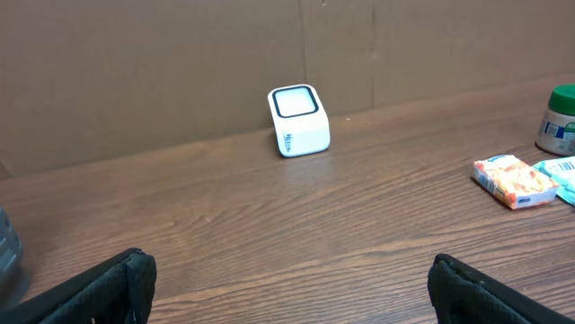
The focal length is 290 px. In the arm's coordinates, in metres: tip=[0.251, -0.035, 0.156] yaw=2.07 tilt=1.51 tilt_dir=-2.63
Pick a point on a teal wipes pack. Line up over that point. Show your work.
Teal wipes pack: pixel (558, 167)
Going straight down, the gripper lands: below the picture
Error right in the picture ≈ 0.313 m
Error up in the picture ≈ 0.237 m
Picture right, in the arm's axes = (cos(yaw), sin(yaw)) = (cos(2.07), sin(2.07)) = (-0.479, 0.878)
Picture up, in the arm's axes = (-sin(yaw), cos(yaw)) = (-0.878, -0.479)
Move = error right × picture right + error up × picture up = 0.313 × (-0.479, 0.878) + 0.237 × (-0.878, -0.479) = (-0.358, 0.161) m
New position = tip + move = (0.251, -0.035) + (-0.358, 0.161) = (-0.107, 0.126) m
Length of the move = √((-0.358)² + 0.161²) = 0.393 m
Lined up before moving (within 0.02 m)? 0.393 ≥ 0.02, so no
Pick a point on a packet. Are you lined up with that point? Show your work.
Packet: pixel (522, 187)
Going straight down, the gripper lands: below the picture
Error right in the picture ≈ 0.252 m
Error up in the picture ≈ 0.207 m
Picture right, in the arm's axes = (cos(yaw), sin(yaw)) = (cos(2.07), sin(2.07)) = (-0.479, 0.878)
Picture up, in the arm's axes = (-sin(yaw), cos(yaw)) = (-0.878, -0.479)
Move = error right × picture right + error up × picture up = 0.252 × (-0.479, 0.878) + 0.207 × (-0.878, -0.479) = (-0.302, 0.122) m
New position = tip + move = (0.251, -0.035) + (-0.302, 0.122) = (-0.051, 0.087) m
Length of the move = √((-0.302)² + 0.122²) = 0.326 m
Lined up (within 0.02 m)? 0.326 ≥ 0.02, so no
